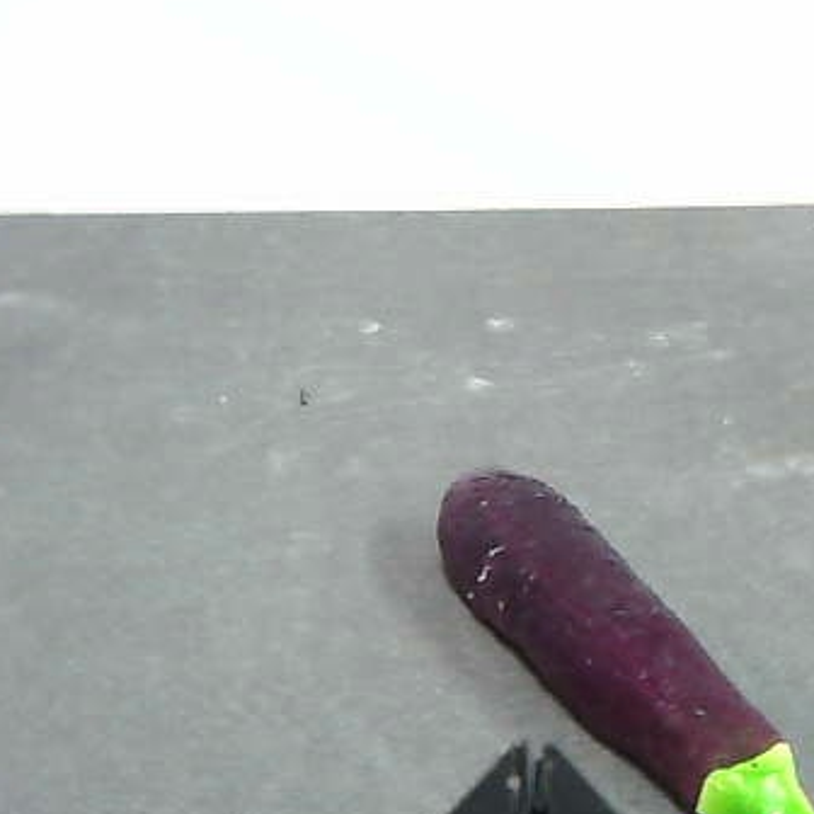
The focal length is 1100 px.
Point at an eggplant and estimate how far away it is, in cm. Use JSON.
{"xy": [609, 650], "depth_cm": 28.5}
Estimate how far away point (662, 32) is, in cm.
65.5
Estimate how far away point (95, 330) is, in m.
0.516
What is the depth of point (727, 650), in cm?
32.9
